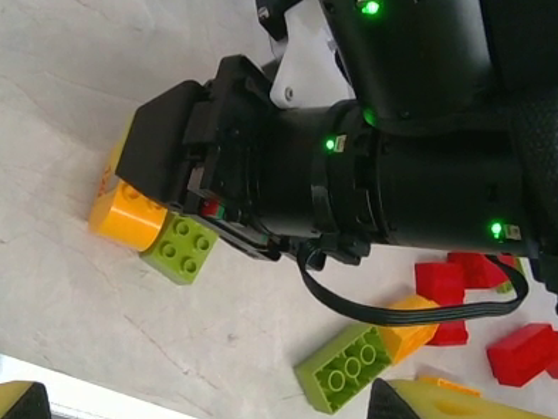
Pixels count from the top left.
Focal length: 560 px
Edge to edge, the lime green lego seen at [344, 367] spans 1.5 in.
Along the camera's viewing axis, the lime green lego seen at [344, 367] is 14.6 in out.
